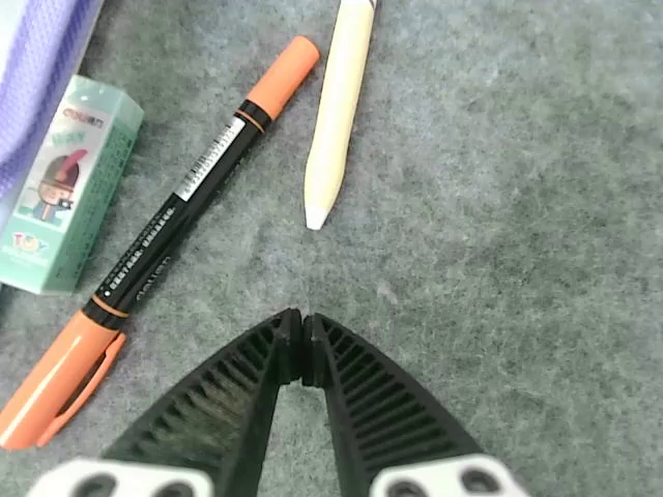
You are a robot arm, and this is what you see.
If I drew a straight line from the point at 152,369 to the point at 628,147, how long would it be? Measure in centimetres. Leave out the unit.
16.6

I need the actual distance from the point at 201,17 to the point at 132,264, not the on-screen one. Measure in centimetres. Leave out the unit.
8.5

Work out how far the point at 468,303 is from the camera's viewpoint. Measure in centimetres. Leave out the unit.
14.2

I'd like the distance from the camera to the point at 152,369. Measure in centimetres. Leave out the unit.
13.9

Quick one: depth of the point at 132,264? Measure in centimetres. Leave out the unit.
13.8

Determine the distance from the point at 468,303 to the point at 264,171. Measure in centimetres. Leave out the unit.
7.5

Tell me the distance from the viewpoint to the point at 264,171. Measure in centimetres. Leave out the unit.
14.7

